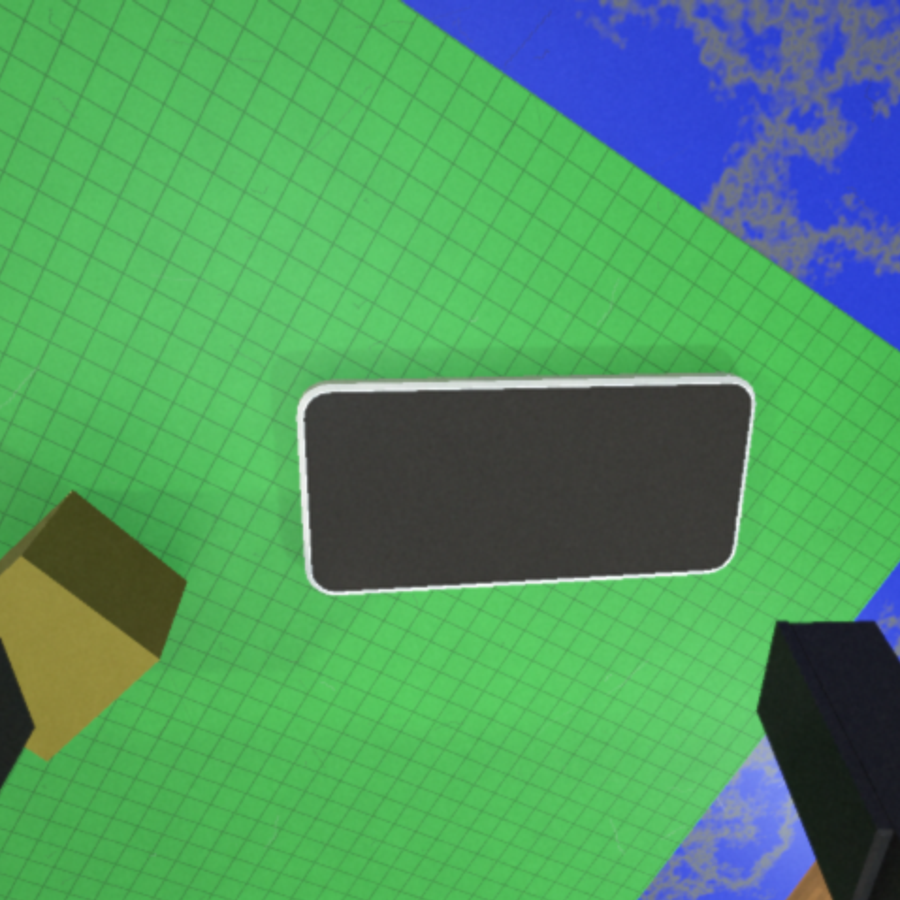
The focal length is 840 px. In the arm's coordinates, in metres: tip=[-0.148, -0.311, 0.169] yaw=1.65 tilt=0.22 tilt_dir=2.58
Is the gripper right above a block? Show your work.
Block: at (72, 616)
Where the gripper would land: (365, 387)
Offset right in the image: about -0.079 m
Offset up in the image: about -0.048 m
Image right, in the arm's axes = (cos(yaw), sin(yaw)) = (cos(1.65), sin(1.65)) = (-0.079, 0.997)
Image up, in the arm's axes = (-sin(yaw), cos(yaw)) = (-0.997, -0.079)
Move = offset right * image right + offset up * image up = -0.079 * (-0.079, 0.997) + (-0.048) * (-0.997, -0.079) = (0.054, -0.075) m
Target = tip + move = (-0.148, -0.311) + (0.054, -0.075) = (-0.094, -0.386) m
Distance to move = sqrt(0.054^2 + (-0.075)^2) = 0.092 m
Lined up (within 0.02 m)? 0.092 >= 0.02, so no
